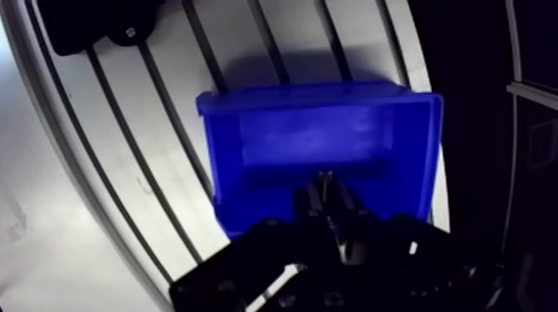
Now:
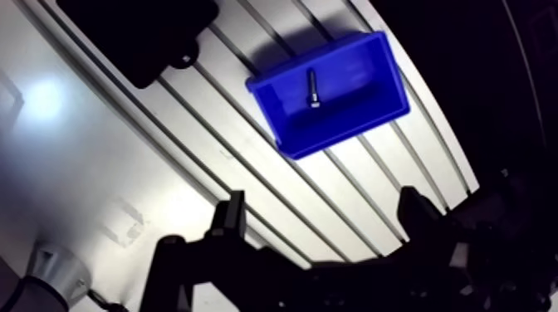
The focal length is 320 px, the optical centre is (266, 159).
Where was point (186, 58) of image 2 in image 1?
[130, 32]
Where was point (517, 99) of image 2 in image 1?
[491, 203]
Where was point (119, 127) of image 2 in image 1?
[24, 98]
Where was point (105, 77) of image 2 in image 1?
[31, 24]
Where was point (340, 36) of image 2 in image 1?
[362, 79]
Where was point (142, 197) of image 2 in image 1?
[30, 196]
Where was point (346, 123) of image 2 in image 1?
hidden
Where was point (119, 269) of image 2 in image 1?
out of view
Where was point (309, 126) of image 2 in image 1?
[270, 192]
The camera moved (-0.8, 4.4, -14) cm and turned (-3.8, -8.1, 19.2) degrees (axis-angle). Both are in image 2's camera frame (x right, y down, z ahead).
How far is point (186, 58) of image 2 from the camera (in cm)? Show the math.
Match in image 1: (130, 32)
Lens distortion: too large to triangulate
Estimated depth: about 37.9 cm
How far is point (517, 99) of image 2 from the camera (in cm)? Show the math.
Match in image 1: (491, 203)
Lens distortion: too large to triangulate
Estimated depth: about 132.9 cm
